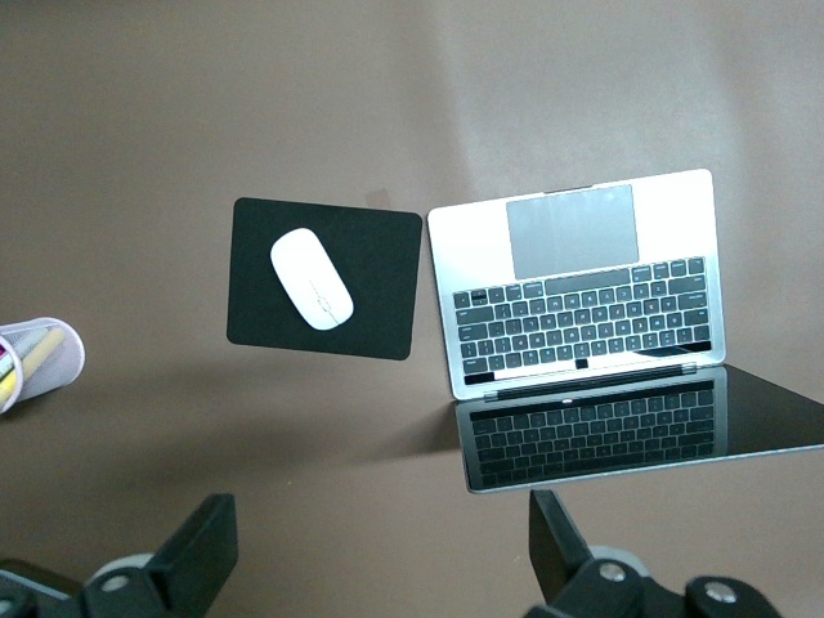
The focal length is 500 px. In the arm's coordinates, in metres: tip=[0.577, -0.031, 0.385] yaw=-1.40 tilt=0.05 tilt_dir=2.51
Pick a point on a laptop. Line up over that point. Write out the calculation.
Laptop: at (580, 276)
Going straight down, the gripper lands at: (419, 327)
Offset right in the picture ≈ 0.175 m
Offset up in the picture ≈ 0.054 m
Picture right, in the arm's axes = (cos(yaw), sin(yaw)) = (cos(-1.40), sin(-1.40)) = (0.170, -0.985)
Picture up, in the arm's axes = (-sin(yaw), cos(yaw)) = (0.985, 0.170)
Move = offset right × picture right + offset up × picture up = 0.175 × (0.170, -0.985) + 0.054 × (0.985, 0.170) = (0.083, -0.163) m
Target = tip + move = (0.577, -0.031) + (0.083, -0.163) = (0.660, -0.194) m
Length of the move = √(0.083² + (-0.163)²) = 0.183 m
Already lined up (within 0.02 m)? 0.183 ≥ 0.02, so no
